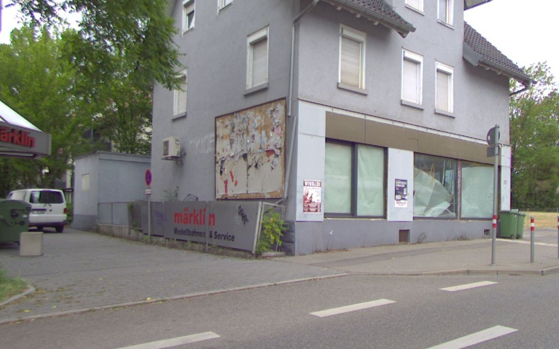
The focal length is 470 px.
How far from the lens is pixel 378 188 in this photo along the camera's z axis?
14.1 meters

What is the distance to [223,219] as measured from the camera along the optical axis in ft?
42.5

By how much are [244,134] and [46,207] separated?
12381 millimetres

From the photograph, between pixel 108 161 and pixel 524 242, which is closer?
pixel 524 242

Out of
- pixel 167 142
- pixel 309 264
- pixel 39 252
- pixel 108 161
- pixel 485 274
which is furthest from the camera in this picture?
pixel 108 161

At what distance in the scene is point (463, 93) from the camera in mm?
16766

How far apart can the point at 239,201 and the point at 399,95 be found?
6042 mm

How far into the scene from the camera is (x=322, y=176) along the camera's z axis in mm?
12417

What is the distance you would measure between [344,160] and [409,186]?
2.68m

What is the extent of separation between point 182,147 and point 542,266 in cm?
1213

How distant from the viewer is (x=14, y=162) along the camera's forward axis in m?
26.7

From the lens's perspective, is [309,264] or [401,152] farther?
[401,152]

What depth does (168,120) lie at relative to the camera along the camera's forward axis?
728 inches

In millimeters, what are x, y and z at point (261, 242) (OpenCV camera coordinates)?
(-445, 1608, 11530)

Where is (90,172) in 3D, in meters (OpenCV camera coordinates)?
(-9.29, -0.08, 23.44)

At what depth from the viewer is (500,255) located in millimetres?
11579

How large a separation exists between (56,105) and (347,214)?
68.9 feet

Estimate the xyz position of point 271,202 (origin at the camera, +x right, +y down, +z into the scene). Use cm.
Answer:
(-19, 68, 1184)

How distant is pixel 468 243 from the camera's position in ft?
47.5

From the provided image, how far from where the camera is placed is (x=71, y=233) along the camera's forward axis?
2112 centimetres

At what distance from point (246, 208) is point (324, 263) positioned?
9.07 feet

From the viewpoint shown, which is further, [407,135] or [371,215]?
[407,135]

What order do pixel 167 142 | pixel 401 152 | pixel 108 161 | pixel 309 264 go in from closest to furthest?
pixel 309 264 < pixel 401 152 < pixel 167 142 < pixel 108 161
